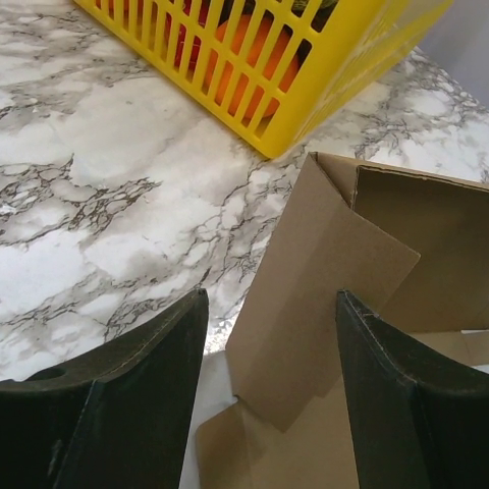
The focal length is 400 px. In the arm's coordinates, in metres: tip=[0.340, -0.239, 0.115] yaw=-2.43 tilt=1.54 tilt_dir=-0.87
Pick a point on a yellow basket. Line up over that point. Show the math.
Yellow basket: at (340, 55)
Spot straight below the gripper: (208, 383)
Error right in the image ≈ 0.031 m
Error up in the image ≈ 0.166 m
Image right, in the arm's axes = (cos(yaw), sin(yaw)) = (cos(-2.43), sin(-2.43)) = (-0.757, -0.653)
Image up, in the arm's axes = (-sin(yaw), cos(yaw)) = (0.653, -0.757)
Move = error right × image right + error up × image up = 0.031 × (-0.757, -0.653) + 0.166 × (0.653, -0.757) = (0.085, -0.146) m
Goal = tip + move = (0.340, -0.239) + (0.085, -0.146) = (0.425, -0.385) m
Distance to move = √(0.085² + (-0.146)²) = 0.169 m
Lined up before moving (within 0.02 m)? 0.169 ≥ 0.02, so no
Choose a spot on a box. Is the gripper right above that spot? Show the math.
Box: at (455, 269)
Spot straight below the gripper: (208, 383)
Error right in the image ≈ 0.127 m
Error up in the image ≈ 0.063 m
Image right, in the arm's axes = (cos(yaw), sin(yaw)) = (cos(-2.43), sin(-2.43)) = (-0.757, -0.653)
Image up, in the arm's axes = (-sin(yaw), cos(yaw)) = (0.653, -0.757)
Move = error right × image right + error up × image up = 0.127 × (-0.757, -0.653) + 0.063 × (0.653, -0.757) = (-0.055, -0.131) m
Goal = tip + move = (0.340, -0.239) + (-0.055, -0.131) = (0.285, -0.370) m
Distance to move = √((-0.055)² + (-0.131)²) = 0.142 m
Lined up (within 0.02 m)? 0.142 ≥ 0.02, so no
